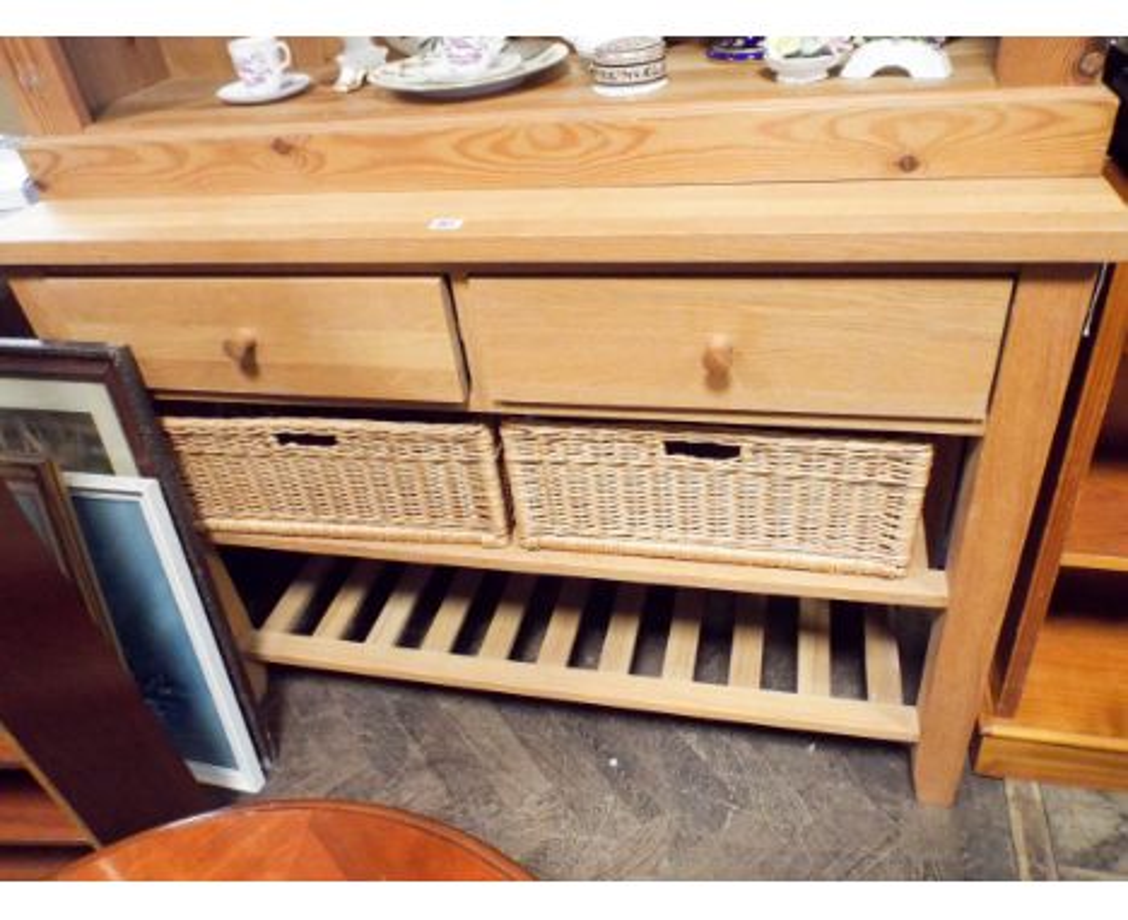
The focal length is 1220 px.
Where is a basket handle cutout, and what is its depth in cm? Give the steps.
Pixel: (702, 449)
Endpoints: (664, 446), (738, 451)
Apparent size = sqrt((738 - 664)^2 + (451 - 446)^2) = 74 px
Real size: about 11.1 cm
Distance = focal length * real size / apparent size = 1220 * 11.1 / 74 = 183.0 cm
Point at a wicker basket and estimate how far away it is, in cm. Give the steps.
Pixel: (719, 494)
Endpoints: (512, 480), (917, 509)
Apparent size = sqrt((917 - 512)^2 + (509 - 480)^2) = 406 px
Real size: about 53.2 cm
Distance = focal length * real size / apparent size = 1220 * 53.2 / 406 = 159.9 cm
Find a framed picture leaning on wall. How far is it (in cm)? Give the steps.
Pixel: (165, 624)
Endpoints: (100, 475), (239, 791)
Apparent size = sqrt((239 - 100)^2 + (791 - 475)^2) = 345 px
Real size: about 51.1 cm
Distance = focal length * real size / apparent size = 1220 * 51.1 / 345 = 180.7 cm
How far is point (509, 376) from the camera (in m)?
1.520
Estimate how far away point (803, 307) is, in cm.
138.2
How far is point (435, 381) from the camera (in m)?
1.536
